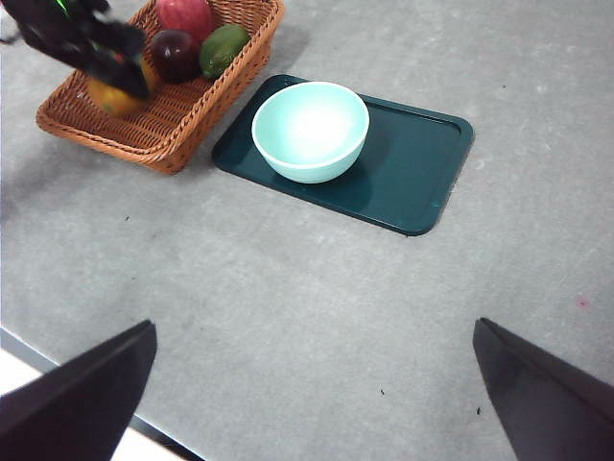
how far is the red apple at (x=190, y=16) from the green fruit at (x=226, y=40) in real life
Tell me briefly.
Just about 7.4 cm.
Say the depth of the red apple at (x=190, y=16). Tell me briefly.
Around 54.9 cm.
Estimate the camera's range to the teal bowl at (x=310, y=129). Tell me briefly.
Close to 48.7 cm.
